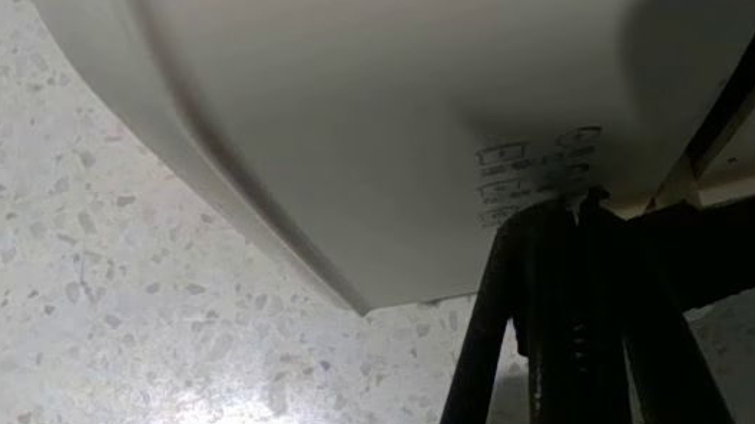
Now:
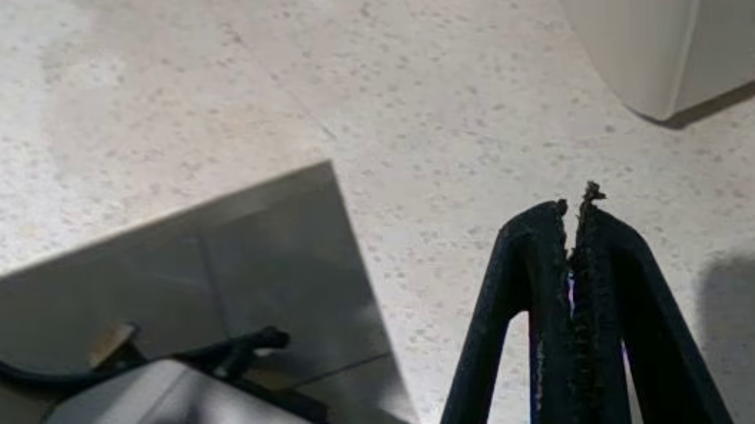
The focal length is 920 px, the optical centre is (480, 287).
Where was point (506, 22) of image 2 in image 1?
hidden
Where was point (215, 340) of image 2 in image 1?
hidden
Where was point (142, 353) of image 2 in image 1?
out of view
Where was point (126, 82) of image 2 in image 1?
out of view
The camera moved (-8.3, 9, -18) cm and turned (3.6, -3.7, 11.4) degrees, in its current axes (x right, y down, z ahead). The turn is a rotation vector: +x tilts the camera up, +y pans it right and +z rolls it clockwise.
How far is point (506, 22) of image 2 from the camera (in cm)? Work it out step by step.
In image 1: hidden, so can't triangulate
Depth by eye: about 41.7 cm
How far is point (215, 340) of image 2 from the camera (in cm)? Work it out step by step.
In image 1: hidden, so can't triangulate
Depth by eye: about 126.4 cm
